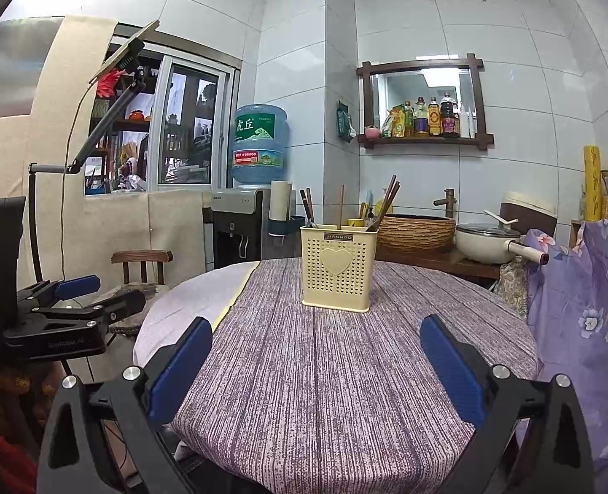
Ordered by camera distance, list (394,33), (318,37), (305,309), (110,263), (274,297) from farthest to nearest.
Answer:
(394,33), (318,37), (110,263), (274,297), (305,309)

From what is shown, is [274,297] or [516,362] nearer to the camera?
[516,362]

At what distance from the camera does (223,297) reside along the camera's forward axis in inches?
21.01

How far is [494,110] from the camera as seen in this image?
956 millimetres

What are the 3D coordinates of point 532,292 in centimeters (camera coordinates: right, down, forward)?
(76.1, 15.6, 60.6)

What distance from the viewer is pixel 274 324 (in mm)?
431

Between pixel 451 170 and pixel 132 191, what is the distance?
158.9 cm

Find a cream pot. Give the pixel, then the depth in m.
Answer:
(488, 242), 0.745 m

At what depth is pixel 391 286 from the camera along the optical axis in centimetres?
61.5

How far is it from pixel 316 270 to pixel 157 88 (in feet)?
3.74

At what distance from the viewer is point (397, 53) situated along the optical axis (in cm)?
119.3

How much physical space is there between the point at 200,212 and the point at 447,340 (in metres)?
1.29

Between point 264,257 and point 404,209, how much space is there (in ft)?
2.66

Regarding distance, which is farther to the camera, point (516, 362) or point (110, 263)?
point (110, 263)

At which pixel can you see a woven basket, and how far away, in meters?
[417, 231], 0.946 meters

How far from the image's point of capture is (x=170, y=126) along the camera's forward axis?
107.1 centimetres

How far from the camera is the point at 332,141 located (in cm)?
120.7

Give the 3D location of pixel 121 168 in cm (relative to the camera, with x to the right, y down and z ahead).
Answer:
(-89.1, -37.5, 98.9)

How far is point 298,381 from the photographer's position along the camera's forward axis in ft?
0.92
